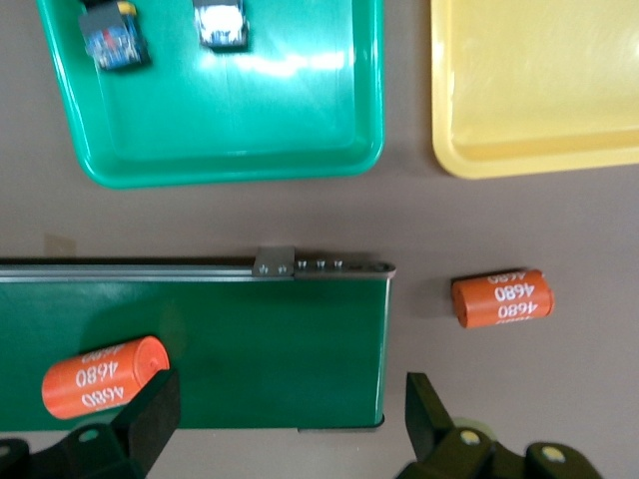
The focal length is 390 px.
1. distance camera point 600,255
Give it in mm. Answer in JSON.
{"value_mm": 375}
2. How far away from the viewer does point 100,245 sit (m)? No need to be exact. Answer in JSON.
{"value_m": 0.36}
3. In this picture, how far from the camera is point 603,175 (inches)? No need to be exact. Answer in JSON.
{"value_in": 14}
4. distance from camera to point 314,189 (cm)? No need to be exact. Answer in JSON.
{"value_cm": 35}
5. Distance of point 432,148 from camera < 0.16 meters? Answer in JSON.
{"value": false}
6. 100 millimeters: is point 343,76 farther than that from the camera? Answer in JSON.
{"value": true}
